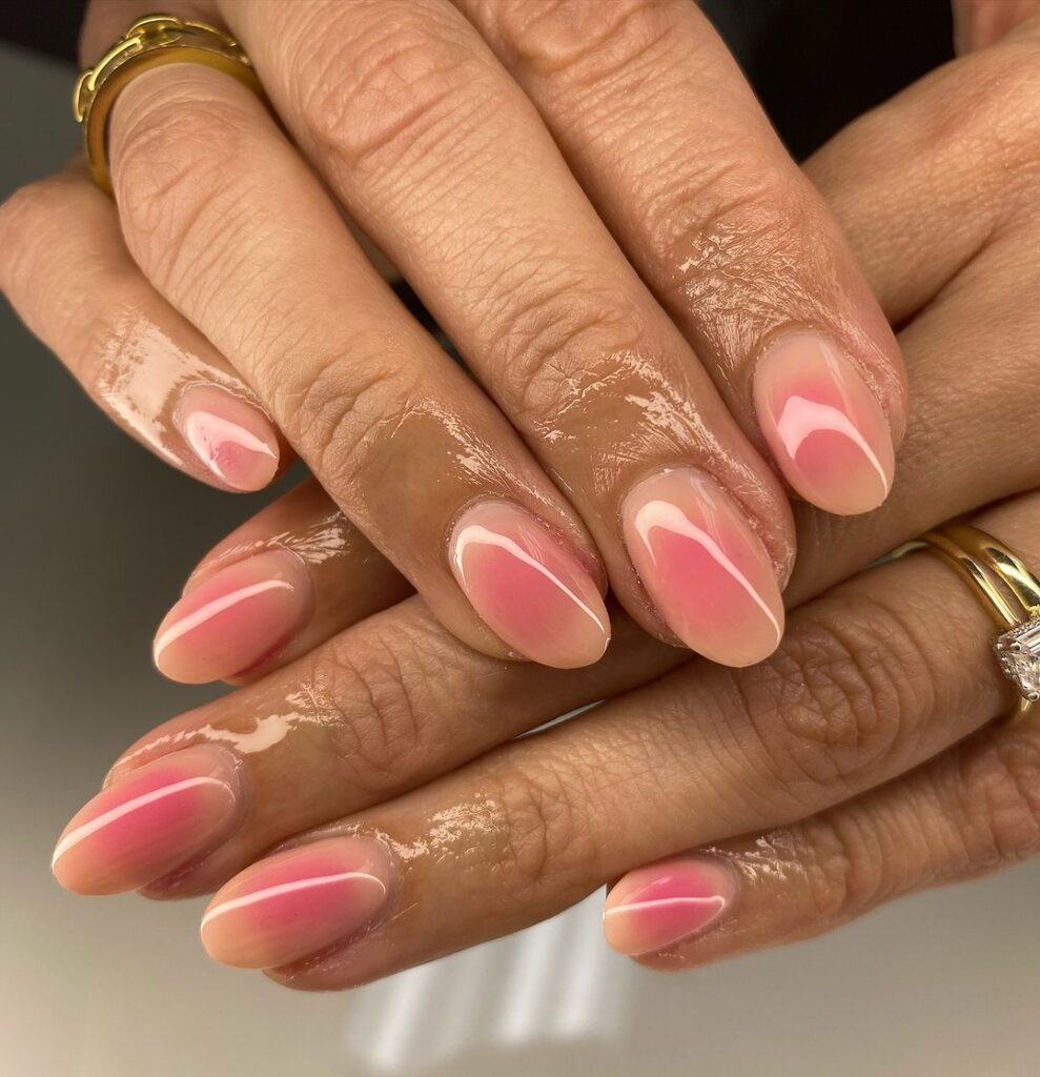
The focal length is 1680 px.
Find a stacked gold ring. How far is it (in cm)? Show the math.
Position in the image: (145, 56)
Opposite edges: (77, 121), (221, 31)
Apparent span = sqrt((221 - 77)**2 + (121 - 31)**2) = 170 px
Actual span ~ 1.6 cm
Depth = focal length * actual span / apparent span = 1680 * 1.6 / 170 = 15.8 cm
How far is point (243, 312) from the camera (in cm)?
14.0
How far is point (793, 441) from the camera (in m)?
0.128
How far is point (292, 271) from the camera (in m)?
0.139
